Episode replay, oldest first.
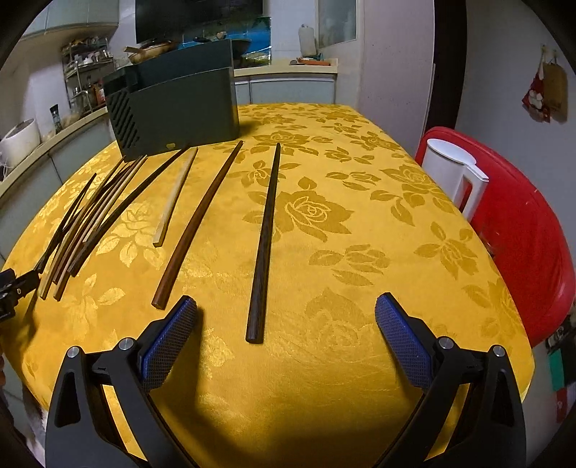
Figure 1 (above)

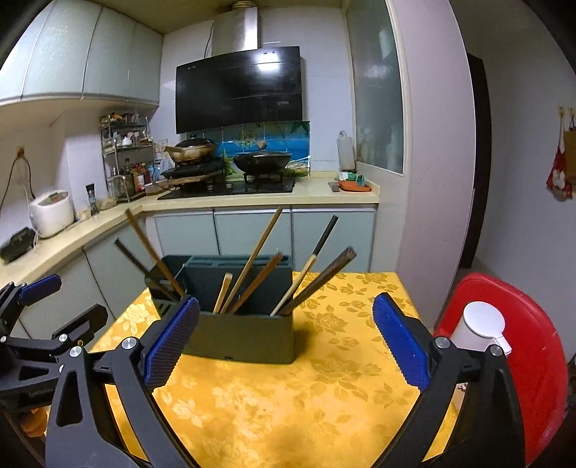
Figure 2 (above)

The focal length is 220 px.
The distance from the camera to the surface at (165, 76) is 118 centimetres.
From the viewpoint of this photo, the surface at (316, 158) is 139 centimetres away.
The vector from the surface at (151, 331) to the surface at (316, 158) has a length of 145 centimetres.
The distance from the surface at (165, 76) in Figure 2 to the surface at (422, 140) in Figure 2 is 175 centimetres.
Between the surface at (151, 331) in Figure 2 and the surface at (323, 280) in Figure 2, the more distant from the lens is the surface at (323, 280) in Figure 2.
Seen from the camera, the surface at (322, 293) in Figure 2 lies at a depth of 48 centimetres.
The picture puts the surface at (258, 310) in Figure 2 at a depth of 32 centimetres.
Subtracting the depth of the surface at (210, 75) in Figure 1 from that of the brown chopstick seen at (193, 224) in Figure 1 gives -6 centimetres.
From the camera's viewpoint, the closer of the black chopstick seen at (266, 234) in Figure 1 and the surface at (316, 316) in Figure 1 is the surface at (316, 316) in Figure 1.
